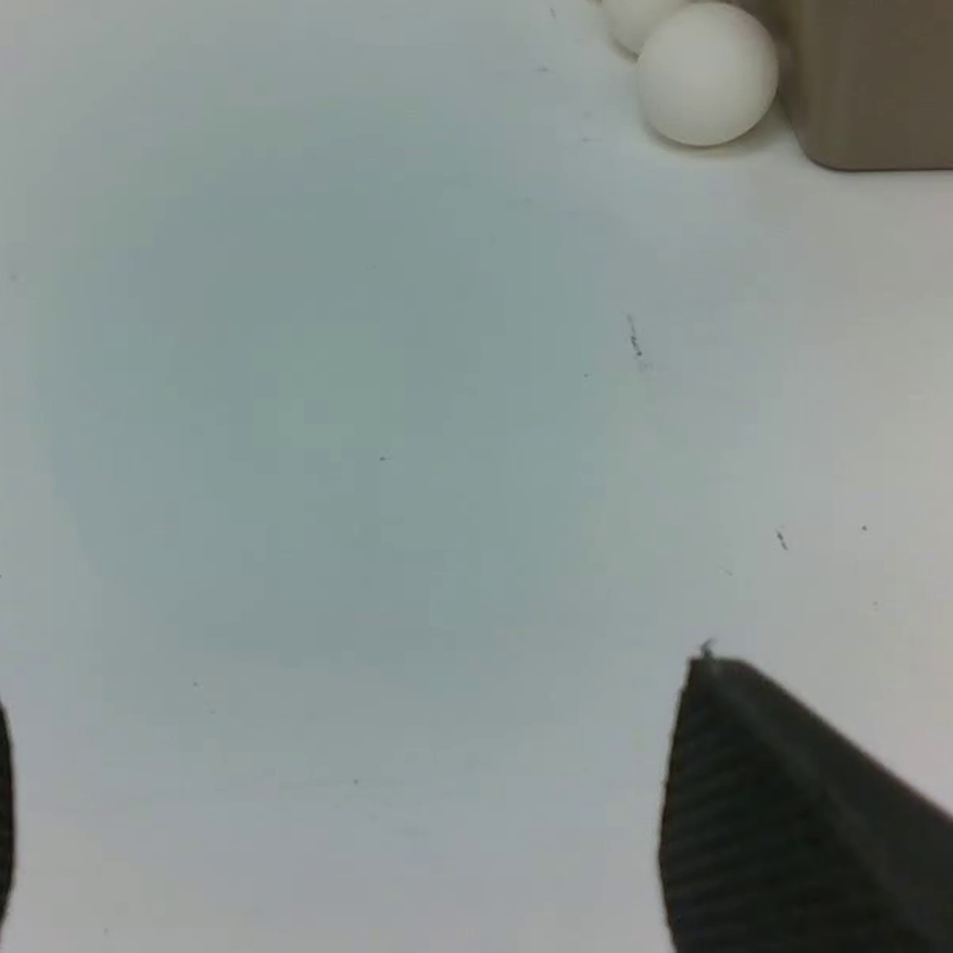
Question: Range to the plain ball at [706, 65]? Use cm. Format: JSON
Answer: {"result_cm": 42.2}

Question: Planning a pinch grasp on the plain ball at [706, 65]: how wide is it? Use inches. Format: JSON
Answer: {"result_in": 1.6}

